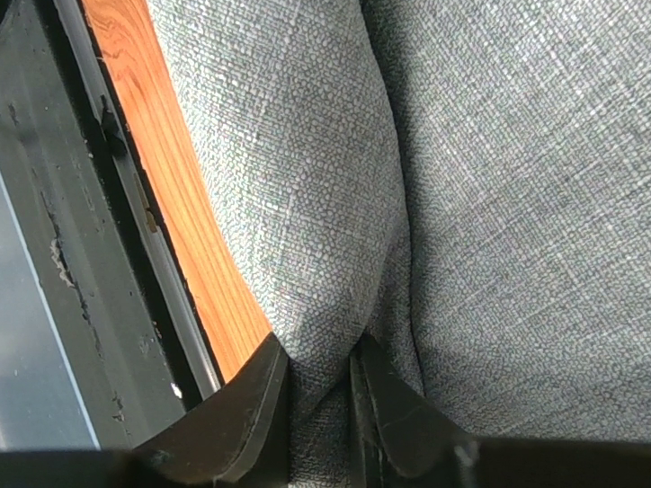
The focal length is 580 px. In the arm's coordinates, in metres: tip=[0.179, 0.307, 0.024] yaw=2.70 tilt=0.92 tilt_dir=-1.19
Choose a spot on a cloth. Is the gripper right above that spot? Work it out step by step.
Cloth: pixel (548, 156)
Going straight down, the gripper lands at: (359, 328)
Gap right in the image ≈ 0.049 m
Gap up in the image ≈ 0.050 m
Image right, in the arm's axes = (cos(yaw), sin(yaw)) = (cos(2.70), sin(2.70)) = (-0.904, 0.427)
Image up, in the arm's axes = (-sin(yaw), cos(yaw)) = (-0.427, -0.904)
Move = gap right × image right + gap up × image up = 0.049 × (-0.904, 0.427) + 0.050 × (-0.427, -0.904) = (-0.066, -0.024) m
Target = tip + move = (0.179, 0.307) + (-0.066, -0.024) = (0.113, 0.283) m
Distance to move = √((-0.066)² + (-0.024)²) = 0.070 m
Lined up (within 0.02 m)? 0.070 ≥ 0.02, so no
